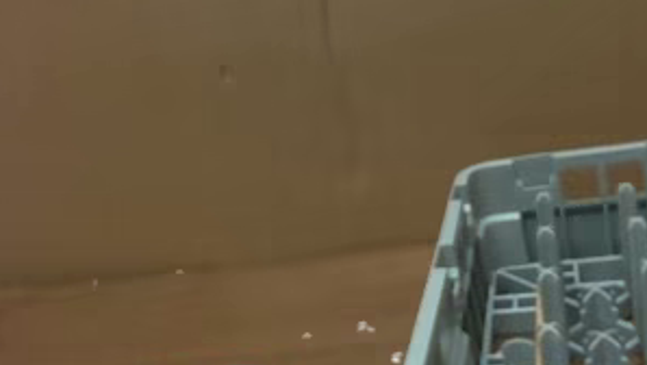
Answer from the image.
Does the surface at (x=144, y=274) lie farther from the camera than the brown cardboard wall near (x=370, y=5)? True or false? True
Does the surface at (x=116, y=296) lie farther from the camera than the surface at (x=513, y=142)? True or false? True
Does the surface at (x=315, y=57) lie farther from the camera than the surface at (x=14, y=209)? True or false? False
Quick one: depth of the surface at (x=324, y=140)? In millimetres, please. 652mm
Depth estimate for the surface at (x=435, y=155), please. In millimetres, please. 632mm
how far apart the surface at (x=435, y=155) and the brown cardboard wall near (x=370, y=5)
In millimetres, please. 144mm
